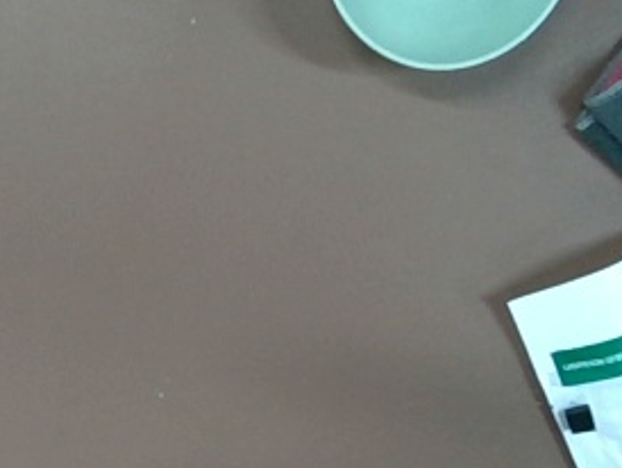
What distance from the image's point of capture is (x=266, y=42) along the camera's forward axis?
19.61 inches

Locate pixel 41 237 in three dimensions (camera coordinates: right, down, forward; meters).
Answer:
(-0.156, 0.001, 0.497)

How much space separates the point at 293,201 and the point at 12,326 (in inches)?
7.13

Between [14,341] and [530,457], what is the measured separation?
12.68 inches

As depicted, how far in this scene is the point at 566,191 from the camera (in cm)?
53.1

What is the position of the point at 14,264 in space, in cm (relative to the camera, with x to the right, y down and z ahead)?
(-17.3, 1.7, 49.8)

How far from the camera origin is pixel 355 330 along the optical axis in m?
0.53

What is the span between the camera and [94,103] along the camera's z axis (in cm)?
49.1

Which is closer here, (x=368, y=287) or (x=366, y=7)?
(x=366, y=7)

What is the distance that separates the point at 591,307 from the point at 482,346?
0.206 feet

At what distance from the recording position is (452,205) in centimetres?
52.4

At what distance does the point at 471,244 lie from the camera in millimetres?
529

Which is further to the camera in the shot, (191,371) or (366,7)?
(191,371)

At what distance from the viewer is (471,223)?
52.7 cm

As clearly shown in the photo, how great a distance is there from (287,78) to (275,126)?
0.03 meters

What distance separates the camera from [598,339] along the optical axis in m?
0.54

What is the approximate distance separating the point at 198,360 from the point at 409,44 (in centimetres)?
20.9

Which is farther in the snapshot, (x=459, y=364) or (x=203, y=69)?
(x=459, y=364)

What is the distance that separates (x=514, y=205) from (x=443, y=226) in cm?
4.0

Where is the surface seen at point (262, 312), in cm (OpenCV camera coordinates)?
(-2.9, 4.7, 52.0)

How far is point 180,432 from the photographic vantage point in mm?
525
